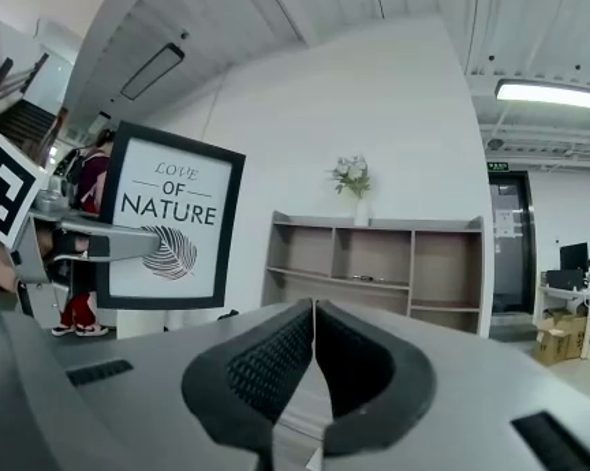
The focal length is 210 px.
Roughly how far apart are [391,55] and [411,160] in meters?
0.500

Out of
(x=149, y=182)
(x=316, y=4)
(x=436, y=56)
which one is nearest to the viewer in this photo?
(x=149, y=182)

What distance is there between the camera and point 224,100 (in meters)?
1.126

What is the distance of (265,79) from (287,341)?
1264 mm

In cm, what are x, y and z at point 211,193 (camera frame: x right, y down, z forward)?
(-10.1, -4.8, 23.5)

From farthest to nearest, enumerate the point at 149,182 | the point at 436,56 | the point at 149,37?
1. the point at 149,37
2. the point at 436,56
3. the point at 149,182

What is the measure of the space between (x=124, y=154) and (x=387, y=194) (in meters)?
0.614

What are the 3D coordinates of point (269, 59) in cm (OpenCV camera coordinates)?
(-17.7, -105.0, 96.7)

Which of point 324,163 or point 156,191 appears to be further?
point 324,163

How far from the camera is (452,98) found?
1.543ft

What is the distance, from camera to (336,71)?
2.337 feet

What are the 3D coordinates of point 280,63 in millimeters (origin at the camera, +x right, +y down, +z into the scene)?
(-100, -952, 909)

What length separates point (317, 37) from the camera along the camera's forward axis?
0.796 m

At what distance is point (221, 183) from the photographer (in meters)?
0.242

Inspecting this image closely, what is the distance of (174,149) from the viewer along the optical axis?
0.198m

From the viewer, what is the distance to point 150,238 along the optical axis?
18.9cm

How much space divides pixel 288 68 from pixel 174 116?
4.180 feet

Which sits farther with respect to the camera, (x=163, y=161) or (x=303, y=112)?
(x=303, y=112)

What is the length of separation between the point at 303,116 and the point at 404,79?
0.436 m

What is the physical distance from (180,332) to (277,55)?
1389 mm

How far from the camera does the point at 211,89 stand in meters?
1.262

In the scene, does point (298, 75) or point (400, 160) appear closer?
point (400, 160)

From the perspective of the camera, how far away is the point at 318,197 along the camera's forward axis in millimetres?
700
